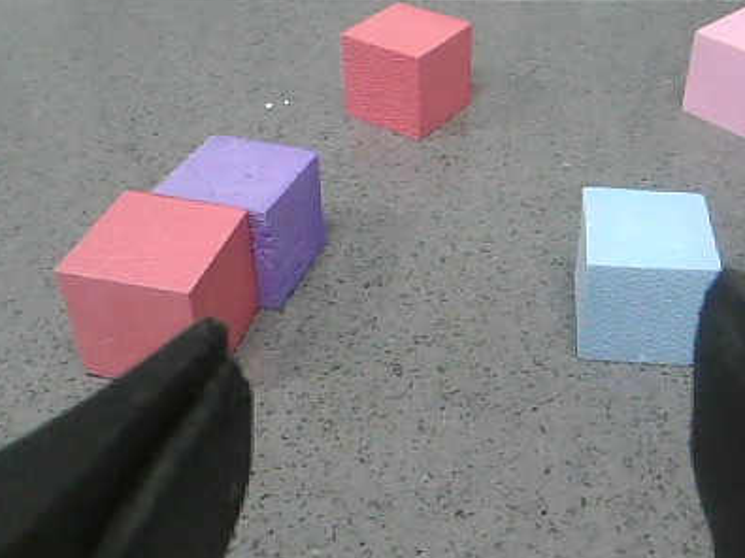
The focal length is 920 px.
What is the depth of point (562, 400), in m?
0.419
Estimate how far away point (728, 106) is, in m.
0.612
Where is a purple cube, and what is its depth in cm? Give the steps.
Pixel: (270, 180)
Opposite edges: (206, 140), (314, 258)
Size in the image = √((314 - 206)² + (258 - 140)²) = 160 px
Real size ≈ 8.3 cm
Distance from the camera = focal length × real size / size in the image = 920 × 8.3 / 160 = 47.7 cm
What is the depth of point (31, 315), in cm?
45.8
